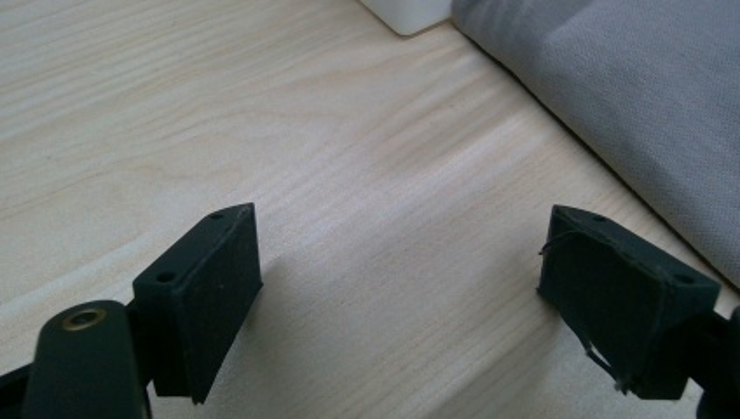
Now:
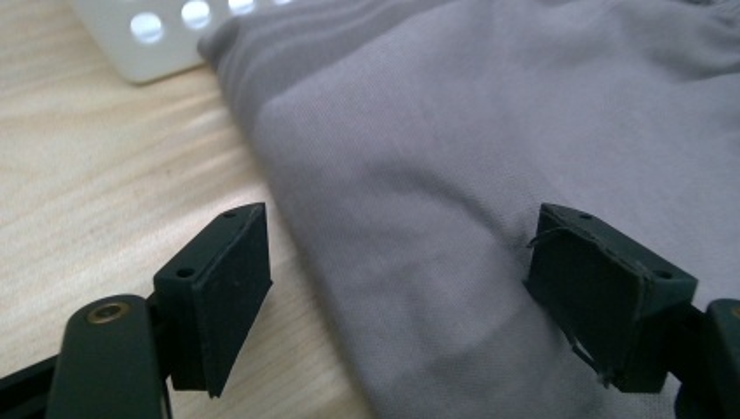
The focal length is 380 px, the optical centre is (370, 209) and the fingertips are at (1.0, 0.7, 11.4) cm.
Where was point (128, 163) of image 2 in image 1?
[415, 102]
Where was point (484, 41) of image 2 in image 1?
out of view
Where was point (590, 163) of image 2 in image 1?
out of view
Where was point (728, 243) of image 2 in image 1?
out of view
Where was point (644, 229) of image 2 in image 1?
out of view
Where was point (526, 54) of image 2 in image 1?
out of view
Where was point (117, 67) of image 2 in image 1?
[390, 23]
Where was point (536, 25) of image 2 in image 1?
out of view
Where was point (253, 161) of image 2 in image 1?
[520, 92]
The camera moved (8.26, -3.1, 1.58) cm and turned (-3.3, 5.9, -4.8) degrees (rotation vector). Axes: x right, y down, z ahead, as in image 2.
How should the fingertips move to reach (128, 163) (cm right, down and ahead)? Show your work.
Same point in image 1: (415, 102)
Lens distortion: small
With the camera's turn undone = (415, 102) rotated by (3.3, -5.9, 4.8) degrees = (386, 82)
Parallax in x = 386 - 128 = 258 px
Pixels from centre = 386 - 370 = 16 px
Depth = (focal length × move right - pixels from centre × move ahead) / parallax = (380 × 8.26 - 16 × 1.58) / 258 = (3138.8 - 25.28) / 258 = 3113.52 / 258 = 12.1 cm
Right of the camera = (x - centre x) × depth / focal length = (128 - 370) × 12.1 / 380 = -7.7 cm
Down from the camera = (y - centre y) × depth / focal length = (163 - 209) × 12.1 / 380 = -1.5 cm
From the fingertips = (right, down, depth) - fingertips = (-7.7, -1.5, 12.1) - (1.0, 0.7, 11.4) = (-8.7, -2.2, 0.7) cm
Is that point where the fingertips would close? no
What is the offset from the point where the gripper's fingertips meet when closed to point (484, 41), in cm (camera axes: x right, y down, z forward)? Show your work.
Same point in image 1: out of view, so can't triangulate
Estimated depth ≈ 12.4 cm
Right of the camera = (x - centre x) × depth / focal length = (484 - 370) × 12.4 / 380 = 3.7 cm
Down from the camera = (y - centre y) × depth / focal length = (41 - 209) × 12.4 / 380 = -5.5 cm
From the fingertips = (right, down, depth) - fingertips = (3.7, -5.5, 12.4) - (1.0, 0.7, 11.4) = (2.7, -6.2, 1.0) cm
Is that point where the fingertips would close? no
